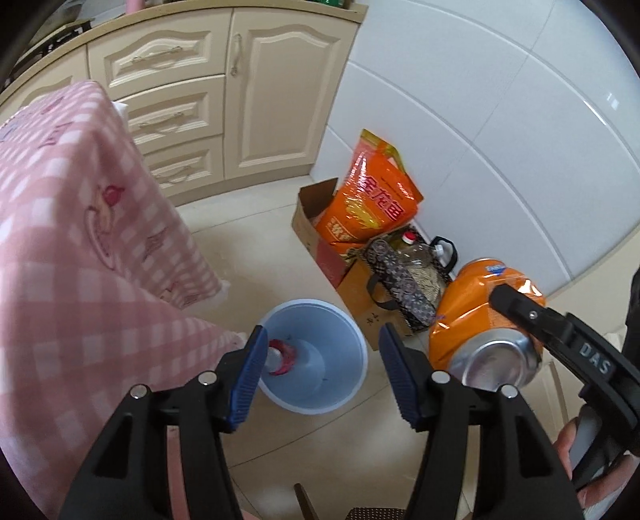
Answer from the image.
* **the spot at (528,321) z-depth:** 3.9 inches
* **dist the spot at (188,232) to the spot at (528,321):** 11.1 inches
* **depth difference (the spot at (255,282) farther than the spot at (185,335)):** 26.4 inches
* **depth at the spot at (188,232):** 8.6 inches
